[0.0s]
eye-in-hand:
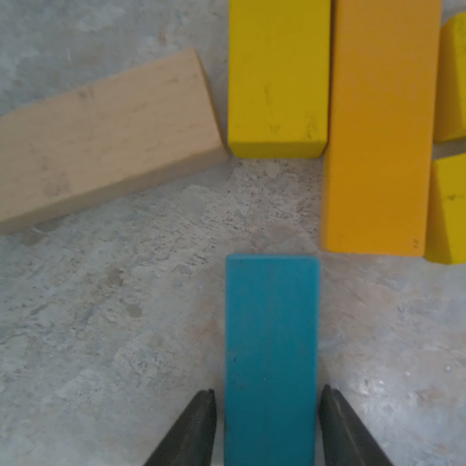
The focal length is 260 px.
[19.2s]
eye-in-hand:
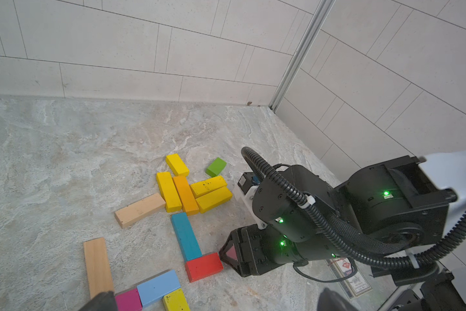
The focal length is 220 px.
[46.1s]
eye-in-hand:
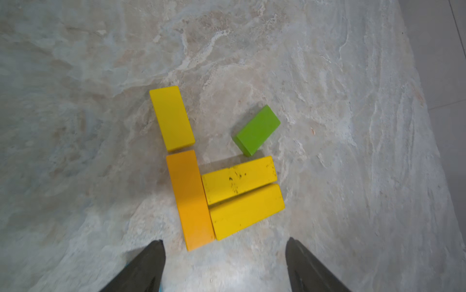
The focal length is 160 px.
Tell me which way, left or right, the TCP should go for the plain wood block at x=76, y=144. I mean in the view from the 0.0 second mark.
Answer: Left.
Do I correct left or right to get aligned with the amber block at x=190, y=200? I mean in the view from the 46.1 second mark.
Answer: Left.
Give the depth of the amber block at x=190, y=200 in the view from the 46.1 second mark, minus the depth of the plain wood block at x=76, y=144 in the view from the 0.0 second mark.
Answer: 7.9 centimeters.
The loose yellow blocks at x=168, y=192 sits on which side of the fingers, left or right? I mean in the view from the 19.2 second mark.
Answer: Left.
